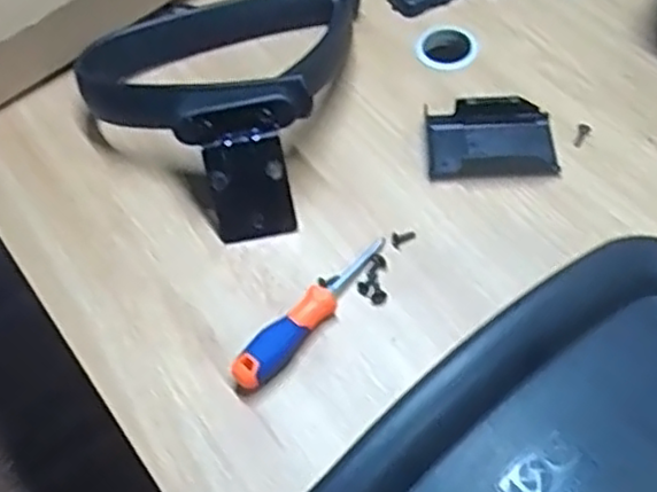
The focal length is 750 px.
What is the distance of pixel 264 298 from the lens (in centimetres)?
70.0

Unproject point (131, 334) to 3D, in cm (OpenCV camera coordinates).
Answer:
(-17.6, 7.9, 68.0)

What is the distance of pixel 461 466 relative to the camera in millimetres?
498

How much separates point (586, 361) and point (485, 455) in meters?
0.102

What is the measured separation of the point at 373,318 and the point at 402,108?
24.5cm

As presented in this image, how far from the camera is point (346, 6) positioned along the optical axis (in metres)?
0.835

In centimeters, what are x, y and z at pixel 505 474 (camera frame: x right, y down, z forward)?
(11.7, 15.0, 49.5)

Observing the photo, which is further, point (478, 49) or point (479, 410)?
point (478, 49)

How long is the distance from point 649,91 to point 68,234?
0.636 meters

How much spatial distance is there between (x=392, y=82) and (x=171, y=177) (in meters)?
0.257

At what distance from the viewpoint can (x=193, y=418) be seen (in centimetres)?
62.7

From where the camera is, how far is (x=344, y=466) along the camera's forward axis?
48.9 cm

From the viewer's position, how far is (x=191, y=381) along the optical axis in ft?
2.107

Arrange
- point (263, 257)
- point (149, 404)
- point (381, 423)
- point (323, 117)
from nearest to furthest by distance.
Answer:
point (381, 423) → point (149, 404) → point (263, 257) → point (323, 117)

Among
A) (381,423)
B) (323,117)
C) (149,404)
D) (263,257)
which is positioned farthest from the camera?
(323,117)

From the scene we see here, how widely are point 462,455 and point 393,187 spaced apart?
12.06 inches

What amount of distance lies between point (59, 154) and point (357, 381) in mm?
438

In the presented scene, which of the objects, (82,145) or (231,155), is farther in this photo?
(82,145)

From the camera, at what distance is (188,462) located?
0.612 meters

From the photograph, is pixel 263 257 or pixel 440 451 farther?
pixel 263 257

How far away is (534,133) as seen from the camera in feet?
2.477

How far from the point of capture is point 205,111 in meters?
0.670

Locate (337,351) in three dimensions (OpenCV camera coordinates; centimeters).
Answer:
(0.8, 9.1, 65.1)
